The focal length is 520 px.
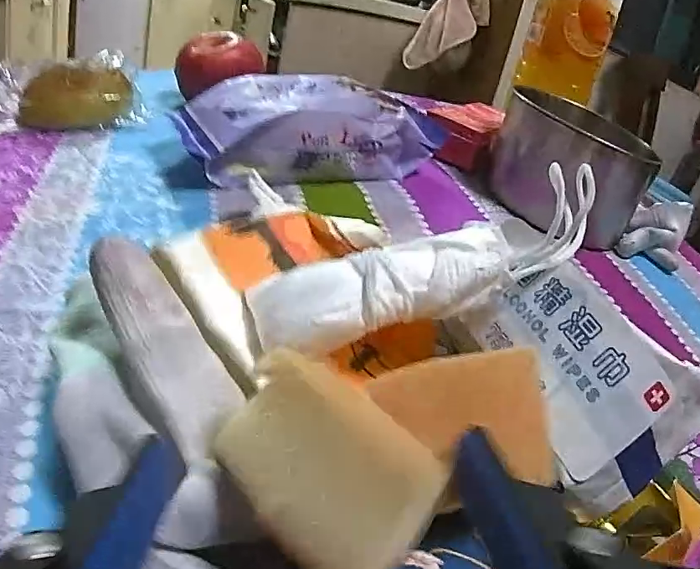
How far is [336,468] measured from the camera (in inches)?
3.95

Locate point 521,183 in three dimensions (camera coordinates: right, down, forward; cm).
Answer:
(13.4, -8.0, 38.0)

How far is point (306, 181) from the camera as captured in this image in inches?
13.51

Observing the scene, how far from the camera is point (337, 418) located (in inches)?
4.11

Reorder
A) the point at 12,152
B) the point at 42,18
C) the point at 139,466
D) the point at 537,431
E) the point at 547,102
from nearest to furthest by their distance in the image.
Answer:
the point at 139,466
the point at 537,431
the point at 12,152
the point at 547,102
the point at 42,18

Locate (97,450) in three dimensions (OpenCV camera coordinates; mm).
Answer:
(-68, 44, 121)

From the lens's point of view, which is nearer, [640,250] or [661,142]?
[640,250]

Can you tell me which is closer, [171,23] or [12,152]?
[12,152]

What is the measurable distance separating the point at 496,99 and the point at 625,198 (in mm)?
1172

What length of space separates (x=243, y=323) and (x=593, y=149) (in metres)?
0.298

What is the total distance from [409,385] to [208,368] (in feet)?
0.193

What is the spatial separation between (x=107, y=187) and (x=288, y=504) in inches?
9.99

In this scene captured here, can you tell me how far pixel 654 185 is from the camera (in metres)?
1.444

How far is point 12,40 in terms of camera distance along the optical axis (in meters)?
1.135

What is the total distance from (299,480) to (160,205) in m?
0.223

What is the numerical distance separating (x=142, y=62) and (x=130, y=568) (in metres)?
2.968

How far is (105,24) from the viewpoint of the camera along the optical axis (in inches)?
90.23

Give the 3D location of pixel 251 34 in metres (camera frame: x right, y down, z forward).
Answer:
(-0.316, -0.841, 1.555)

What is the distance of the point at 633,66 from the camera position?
1.396 metres

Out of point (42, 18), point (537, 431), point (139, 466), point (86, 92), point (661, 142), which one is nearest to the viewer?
point (139, 466)

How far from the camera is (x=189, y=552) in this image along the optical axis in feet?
0.389

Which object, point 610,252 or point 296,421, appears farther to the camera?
point 610,252

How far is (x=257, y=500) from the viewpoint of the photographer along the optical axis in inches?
4.09
